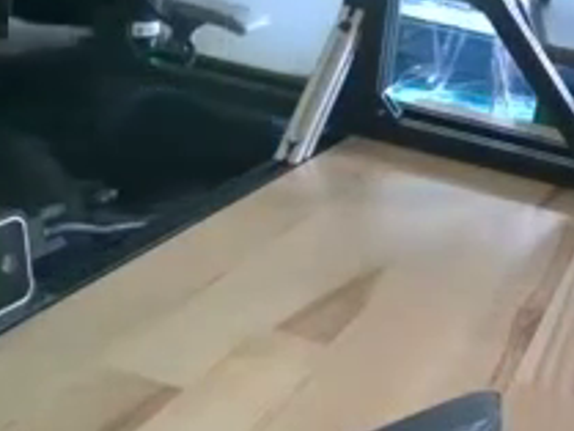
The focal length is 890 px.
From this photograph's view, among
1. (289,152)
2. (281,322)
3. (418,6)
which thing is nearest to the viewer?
(281,322)

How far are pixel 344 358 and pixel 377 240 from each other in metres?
0.154

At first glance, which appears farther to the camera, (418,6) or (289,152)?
(418,6)

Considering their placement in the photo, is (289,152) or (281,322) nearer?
(281,322)

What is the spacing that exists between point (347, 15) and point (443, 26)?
0.310 feet

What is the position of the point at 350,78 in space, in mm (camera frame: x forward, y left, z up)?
(792, -58, 118)

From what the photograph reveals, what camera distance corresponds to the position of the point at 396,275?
545 mm

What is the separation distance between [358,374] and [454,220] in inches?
9.00

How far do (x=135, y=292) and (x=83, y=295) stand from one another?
0.025 meters

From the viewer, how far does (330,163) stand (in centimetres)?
72.4

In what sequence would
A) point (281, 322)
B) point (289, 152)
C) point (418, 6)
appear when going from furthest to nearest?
point (418, 6) > point (289, 152) > point (281, 322)

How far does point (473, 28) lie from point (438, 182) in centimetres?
17.3

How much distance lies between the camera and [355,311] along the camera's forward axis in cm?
50.0

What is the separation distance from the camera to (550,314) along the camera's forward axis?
0.513 m

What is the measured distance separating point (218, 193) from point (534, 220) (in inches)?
8.98

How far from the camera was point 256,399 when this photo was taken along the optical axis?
415mm

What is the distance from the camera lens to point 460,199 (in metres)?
0.681

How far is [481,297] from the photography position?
529 millimetres

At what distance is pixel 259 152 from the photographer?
757 mm

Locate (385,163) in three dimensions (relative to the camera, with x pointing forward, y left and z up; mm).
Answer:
(739, -82, 43)

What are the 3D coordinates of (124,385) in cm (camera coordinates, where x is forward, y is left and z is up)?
(42.1, 6.9, -7.7)

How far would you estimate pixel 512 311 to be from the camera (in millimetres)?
512
